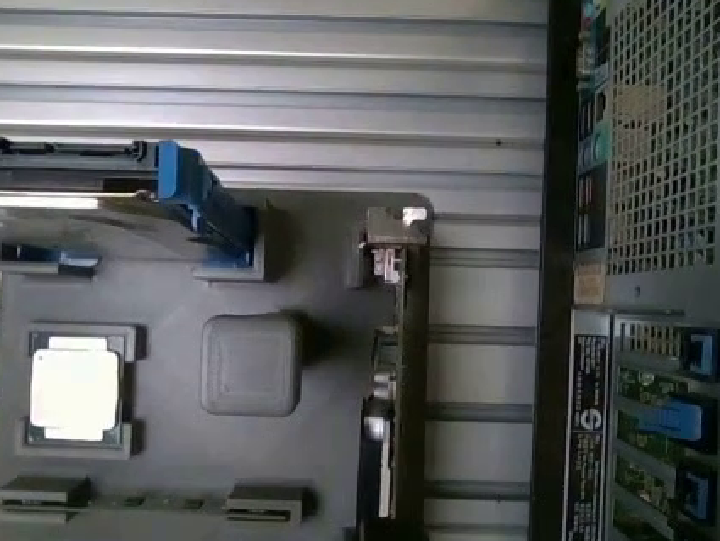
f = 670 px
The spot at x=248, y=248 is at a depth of twenty-nine centimetres.
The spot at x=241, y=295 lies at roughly thirty-three centimetres from the camera.
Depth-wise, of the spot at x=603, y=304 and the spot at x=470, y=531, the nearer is the spot at x=603, y=304.
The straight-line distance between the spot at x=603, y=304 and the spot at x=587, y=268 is three centimetres.
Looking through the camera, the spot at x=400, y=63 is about thirty-five centimetres away.
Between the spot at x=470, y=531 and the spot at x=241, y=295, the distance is sixteen centimetres.
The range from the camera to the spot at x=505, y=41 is thirty-five centimetres.
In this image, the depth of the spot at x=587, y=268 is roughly thirty-one centimetres.
